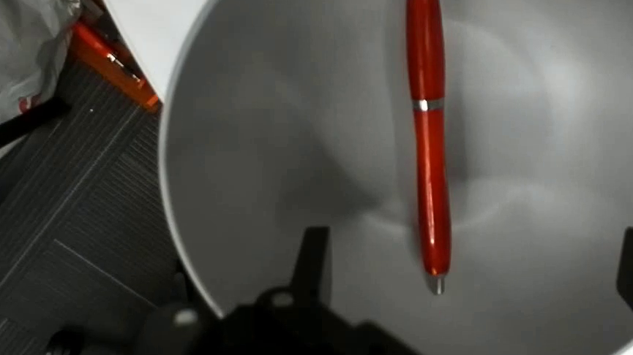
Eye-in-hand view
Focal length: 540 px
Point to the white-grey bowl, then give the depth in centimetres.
(604, 104), 19.5 cm
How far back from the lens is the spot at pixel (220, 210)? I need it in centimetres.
17.1
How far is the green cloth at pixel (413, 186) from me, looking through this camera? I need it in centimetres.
not visible
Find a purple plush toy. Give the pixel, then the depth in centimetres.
not in the image
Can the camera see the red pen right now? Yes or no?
yes
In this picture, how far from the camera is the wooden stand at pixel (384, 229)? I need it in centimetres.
not in frame
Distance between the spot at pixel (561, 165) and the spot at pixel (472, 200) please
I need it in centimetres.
3.9
